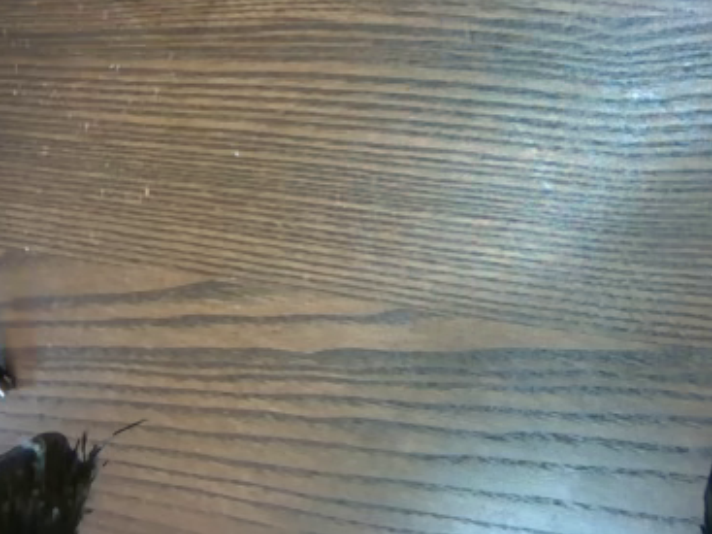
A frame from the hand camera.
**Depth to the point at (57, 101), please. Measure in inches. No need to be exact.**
Roughly 10 in.

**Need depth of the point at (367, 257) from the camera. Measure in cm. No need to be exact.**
Roughly 21 cm.

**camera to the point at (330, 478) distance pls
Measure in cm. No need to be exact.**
Roughly 22 cm.

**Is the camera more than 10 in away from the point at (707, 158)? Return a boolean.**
False

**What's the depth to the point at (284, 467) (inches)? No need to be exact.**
Roughly 9 in.

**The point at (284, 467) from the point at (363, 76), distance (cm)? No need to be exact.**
Roughly 14 cm.

